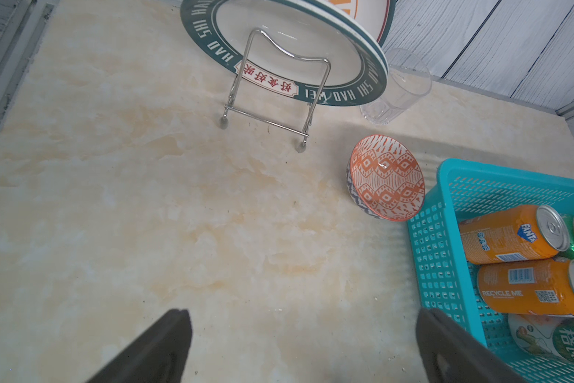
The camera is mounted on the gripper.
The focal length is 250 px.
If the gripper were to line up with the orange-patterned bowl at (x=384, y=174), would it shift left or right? right
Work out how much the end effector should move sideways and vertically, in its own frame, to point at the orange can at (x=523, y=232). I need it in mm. right: 279 millimeters, then down: 107 millimeters
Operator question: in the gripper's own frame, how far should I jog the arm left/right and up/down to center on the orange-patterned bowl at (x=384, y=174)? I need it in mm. right: 134 millimeters, then down: 81 millimeters
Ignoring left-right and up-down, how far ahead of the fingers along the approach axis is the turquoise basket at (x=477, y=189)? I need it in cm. 23.9 centimeters
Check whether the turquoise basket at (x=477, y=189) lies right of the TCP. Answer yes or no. yes
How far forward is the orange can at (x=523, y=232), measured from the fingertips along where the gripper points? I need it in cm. 17.6 centimeters
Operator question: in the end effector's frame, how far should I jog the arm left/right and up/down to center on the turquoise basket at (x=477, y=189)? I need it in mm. right: 257 millimeters, then down: 87 millimeters
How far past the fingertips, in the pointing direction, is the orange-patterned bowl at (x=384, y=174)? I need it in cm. 26.9 centimeters
